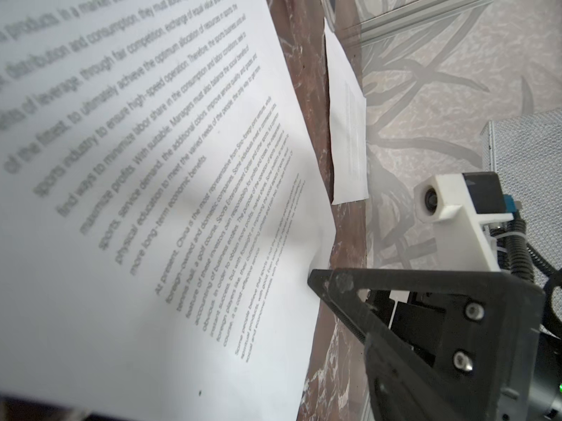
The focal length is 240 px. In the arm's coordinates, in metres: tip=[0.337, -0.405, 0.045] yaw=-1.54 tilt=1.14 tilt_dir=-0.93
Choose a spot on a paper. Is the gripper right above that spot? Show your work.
Paper: pixel (347, 99)
Going straight down, the gripper lands at: (204, 331)
Offset right in the image ≈ 0.295 m
Offset up in the image ≈ 0.241 m
Image right, in the arm's axes = (cos(yaw), sin(yaw)) = (cos(-1.54), sin(-1.54)) = (0.031, -1.000)
Image up, in the arm's axes = (-sin(yaw), cos(yaw)) = (1.000, 0.031)
Move = offset right * image right + offset up * image up = 0.295 * (0.031, -1.000) + 0.241 * (1.000, 0.031) = (0.250, -0.288) m
Target = tip + move = (0.337, -0.405) + (0.250, -0.288) = (0.587, -0.693) m
Distance to move = sqrt(0.250^2 + (-0.288)^2) = 0.381 m
Lined up (within 0.02 m)? 0.381 >= 0.02, so no
